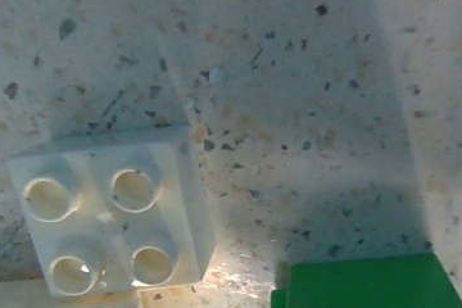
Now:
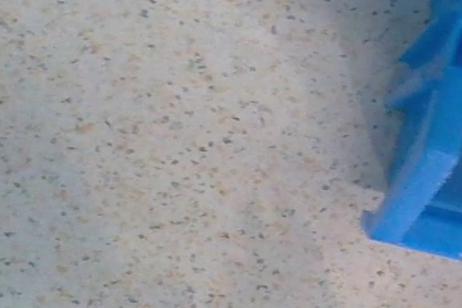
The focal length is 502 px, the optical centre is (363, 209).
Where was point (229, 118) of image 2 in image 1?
out of view
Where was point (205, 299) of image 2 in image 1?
out of view
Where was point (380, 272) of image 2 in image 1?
out of view
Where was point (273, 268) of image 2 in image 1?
out of view
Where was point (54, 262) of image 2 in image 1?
out of view
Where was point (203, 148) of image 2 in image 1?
out of view
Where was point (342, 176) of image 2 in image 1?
out of view
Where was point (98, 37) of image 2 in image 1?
out of view
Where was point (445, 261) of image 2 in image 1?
out of view
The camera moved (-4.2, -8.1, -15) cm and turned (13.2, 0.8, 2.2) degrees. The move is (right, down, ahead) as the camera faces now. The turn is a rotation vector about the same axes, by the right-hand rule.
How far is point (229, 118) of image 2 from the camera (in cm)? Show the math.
Match in image 1: out of view, so can't triangulate
Depth ≈ 24.3 cm
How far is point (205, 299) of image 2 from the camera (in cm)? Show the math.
Match in image 1: out of view, so can't triangulate
Depth ≈ 25.0 cm
